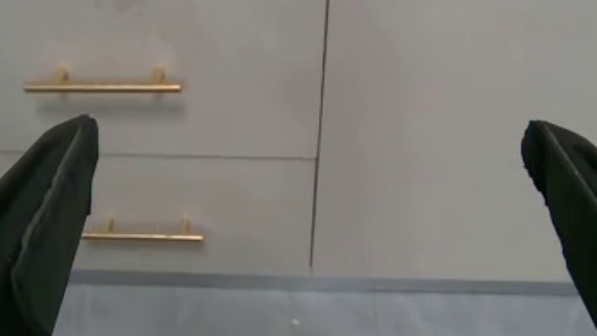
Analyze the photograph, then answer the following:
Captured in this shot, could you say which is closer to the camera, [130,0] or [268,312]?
[130,0]

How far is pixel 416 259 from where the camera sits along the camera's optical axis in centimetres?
79.5

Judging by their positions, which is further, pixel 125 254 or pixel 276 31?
pixel 125 254

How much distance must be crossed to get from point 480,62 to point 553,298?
0.467 m

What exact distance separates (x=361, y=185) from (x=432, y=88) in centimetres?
15.8

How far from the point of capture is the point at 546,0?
1.648ft

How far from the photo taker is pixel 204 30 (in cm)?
52.0

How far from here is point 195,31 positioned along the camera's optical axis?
0.521 m

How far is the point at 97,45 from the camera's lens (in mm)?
532

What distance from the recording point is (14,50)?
0.536 metres

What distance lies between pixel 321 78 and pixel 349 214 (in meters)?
0.219

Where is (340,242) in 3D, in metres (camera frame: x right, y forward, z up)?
(0.056, 0.762, -0.098)

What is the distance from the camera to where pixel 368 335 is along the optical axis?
0.798m

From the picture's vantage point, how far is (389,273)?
0.818 m

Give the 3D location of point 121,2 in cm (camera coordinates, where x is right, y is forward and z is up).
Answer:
(-15.9, 49.7, 14.9)

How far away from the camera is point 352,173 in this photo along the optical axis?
664 millimetres

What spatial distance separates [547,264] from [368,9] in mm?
503

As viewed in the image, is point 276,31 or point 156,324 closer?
point 276,31

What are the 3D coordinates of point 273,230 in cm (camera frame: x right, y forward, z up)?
(-3.3, 74.1, -8.0)

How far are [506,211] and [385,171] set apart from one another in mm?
176

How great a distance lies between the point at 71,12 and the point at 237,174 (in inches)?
10.17
